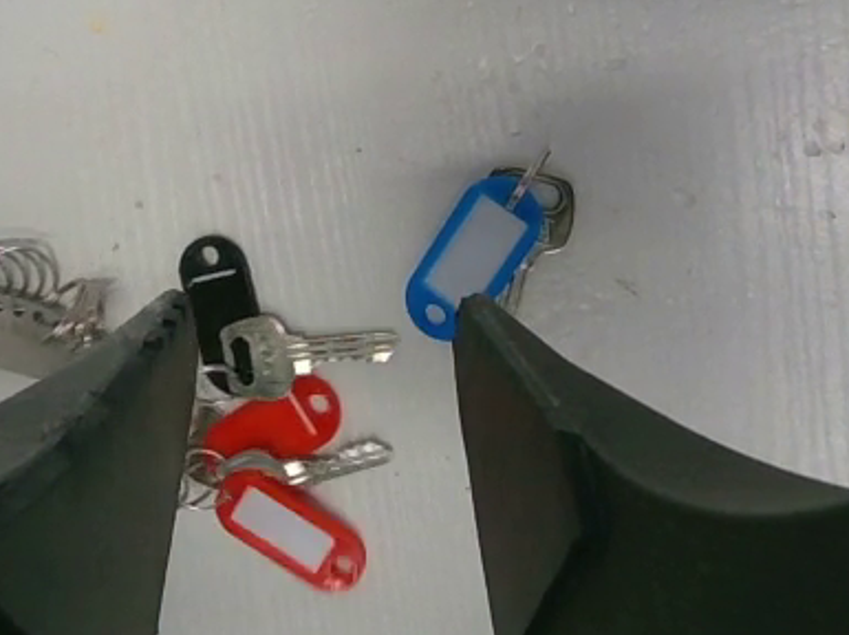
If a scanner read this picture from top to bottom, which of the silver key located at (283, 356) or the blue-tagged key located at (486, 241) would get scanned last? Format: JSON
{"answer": "the silver key"}
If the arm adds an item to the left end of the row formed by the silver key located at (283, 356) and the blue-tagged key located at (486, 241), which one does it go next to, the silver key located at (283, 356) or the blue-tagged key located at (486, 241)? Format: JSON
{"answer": "the silver key"}
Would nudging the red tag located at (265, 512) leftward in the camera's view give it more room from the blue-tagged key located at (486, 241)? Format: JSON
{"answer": "yes"}
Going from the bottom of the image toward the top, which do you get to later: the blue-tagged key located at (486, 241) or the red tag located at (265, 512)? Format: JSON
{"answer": "the blue-tagged key"}
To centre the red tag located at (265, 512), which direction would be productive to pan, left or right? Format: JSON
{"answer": "left"}
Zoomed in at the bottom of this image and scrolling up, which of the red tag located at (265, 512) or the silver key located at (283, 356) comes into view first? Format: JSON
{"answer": "the red tag"}
